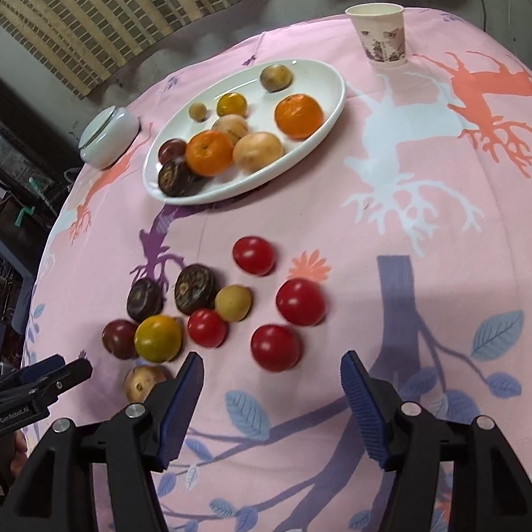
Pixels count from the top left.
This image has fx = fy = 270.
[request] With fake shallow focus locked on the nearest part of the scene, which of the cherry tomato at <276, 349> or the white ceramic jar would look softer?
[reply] the white ceramic jar
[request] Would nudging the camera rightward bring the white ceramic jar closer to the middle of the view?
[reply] no
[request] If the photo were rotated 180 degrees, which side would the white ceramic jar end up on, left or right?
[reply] right
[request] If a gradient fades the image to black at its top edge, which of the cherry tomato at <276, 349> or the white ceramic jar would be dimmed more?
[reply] the white ceramic jar
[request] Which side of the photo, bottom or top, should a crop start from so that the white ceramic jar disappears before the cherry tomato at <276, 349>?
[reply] top
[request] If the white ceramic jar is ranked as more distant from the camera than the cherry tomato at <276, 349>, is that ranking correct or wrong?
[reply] correct
